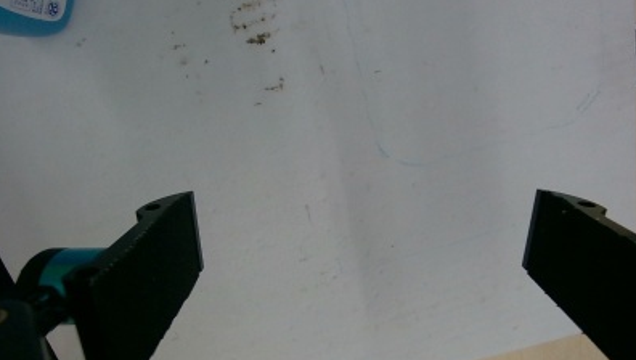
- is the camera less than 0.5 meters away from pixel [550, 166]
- Yes.
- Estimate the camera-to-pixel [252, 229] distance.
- 0.27 meters.
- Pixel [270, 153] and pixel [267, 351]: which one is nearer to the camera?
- Pixel [270, 153].
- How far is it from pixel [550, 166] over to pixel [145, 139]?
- 0.31 meters.
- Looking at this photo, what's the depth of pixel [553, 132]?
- 0.26 meters.
